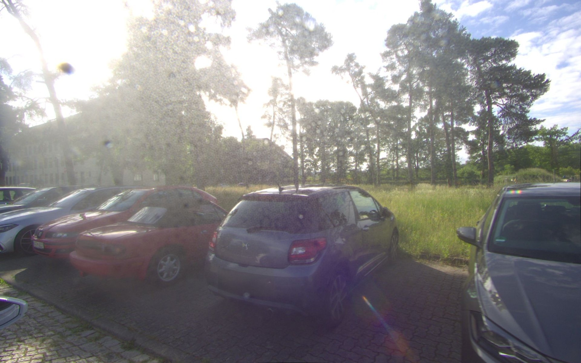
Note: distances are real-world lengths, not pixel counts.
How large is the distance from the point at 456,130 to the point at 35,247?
50.9 metres

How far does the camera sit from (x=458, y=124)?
42.9 m

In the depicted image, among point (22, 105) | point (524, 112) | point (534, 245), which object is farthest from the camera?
point (524, 112)

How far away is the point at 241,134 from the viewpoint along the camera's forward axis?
44540 mm

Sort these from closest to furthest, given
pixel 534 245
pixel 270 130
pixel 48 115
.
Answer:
pixel 534 245
pixel 48 115
pixel 270 130

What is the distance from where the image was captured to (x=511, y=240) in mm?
3079

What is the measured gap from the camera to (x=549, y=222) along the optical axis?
3716mm

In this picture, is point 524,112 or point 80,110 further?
point 524,112

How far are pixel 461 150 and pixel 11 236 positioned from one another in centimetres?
5418

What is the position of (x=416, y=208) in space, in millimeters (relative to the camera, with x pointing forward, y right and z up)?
(9749, 4115, -670)

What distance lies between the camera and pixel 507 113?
125 feet

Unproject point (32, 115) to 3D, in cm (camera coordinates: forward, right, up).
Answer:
(2398, -2086, 554)

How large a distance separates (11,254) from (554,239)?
975cm

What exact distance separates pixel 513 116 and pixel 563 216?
139ft

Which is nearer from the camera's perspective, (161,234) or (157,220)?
(161,234)

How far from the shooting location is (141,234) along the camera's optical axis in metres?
4.22

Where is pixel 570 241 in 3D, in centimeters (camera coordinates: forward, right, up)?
(357, 336, -63)

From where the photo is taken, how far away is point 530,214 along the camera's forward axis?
3.07m

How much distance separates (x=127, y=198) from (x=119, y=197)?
0.37 metres

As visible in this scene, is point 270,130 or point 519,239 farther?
point 270,130

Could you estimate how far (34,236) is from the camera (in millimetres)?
5721

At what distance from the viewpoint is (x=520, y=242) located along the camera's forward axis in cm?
312

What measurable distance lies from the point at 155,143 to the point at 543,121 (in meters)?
43.5
